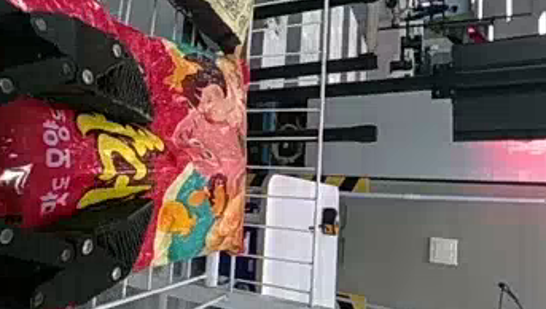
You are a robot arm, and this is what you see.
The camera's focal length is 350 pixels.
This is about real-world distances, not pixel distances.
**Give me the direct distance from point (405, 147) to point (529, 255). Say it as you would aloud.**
seventy-three centimetres

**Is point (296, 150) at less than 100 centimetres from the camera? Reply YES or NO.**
NO

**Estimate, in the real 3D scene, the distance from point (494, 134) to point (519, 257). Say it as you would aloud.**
seventy-seven centimetres

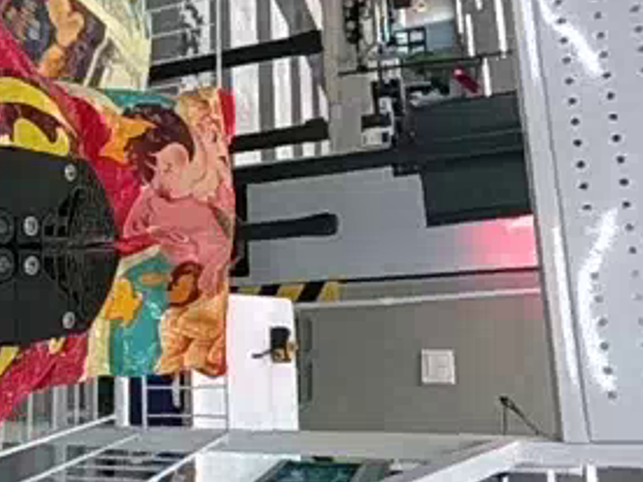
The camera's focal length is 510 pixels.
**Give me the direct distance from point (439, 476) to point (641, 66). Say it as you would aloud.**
thirty-two centimetres

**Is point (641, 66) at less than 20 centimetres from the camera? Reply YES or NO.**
NO

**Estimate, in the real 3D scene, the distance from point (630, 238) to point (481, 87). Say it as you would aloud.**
seven hundred five centimetres

